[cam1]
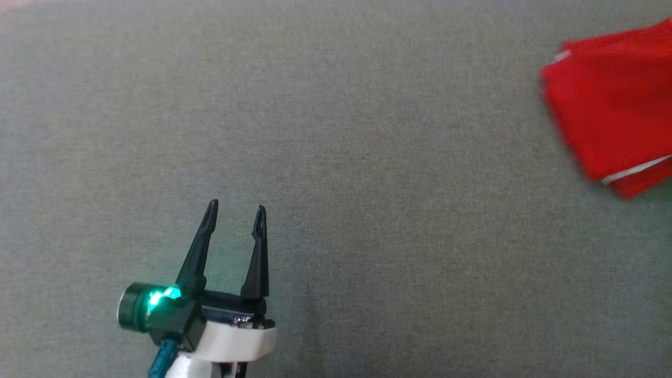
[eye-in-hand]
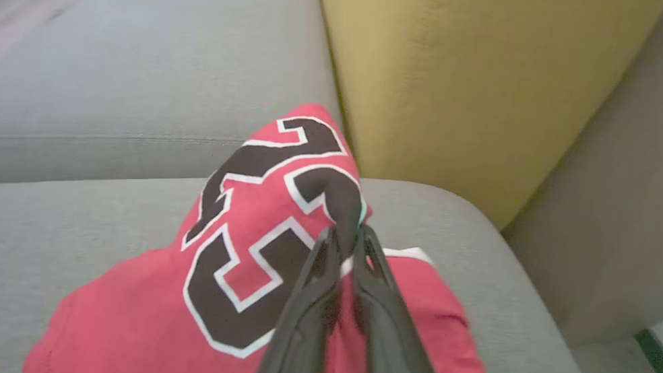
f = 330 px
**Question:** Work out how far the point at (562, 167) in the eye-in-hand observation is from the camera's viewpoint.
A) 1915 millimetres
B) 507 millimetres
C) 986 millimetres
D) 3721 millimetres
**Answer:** B

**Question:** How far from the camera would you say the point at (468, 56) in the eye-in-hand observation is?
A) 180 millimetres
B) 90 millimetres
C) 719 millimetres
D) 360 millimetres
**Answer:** D

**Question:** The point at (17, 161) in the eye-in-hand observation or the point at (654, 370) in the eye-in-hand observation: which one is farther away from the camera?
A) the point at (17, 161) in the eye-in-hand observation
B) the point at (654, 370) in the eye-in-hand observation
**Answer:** B

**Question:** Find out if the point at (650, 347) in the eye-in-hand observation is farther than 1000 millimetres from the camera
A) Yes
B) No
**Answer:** B

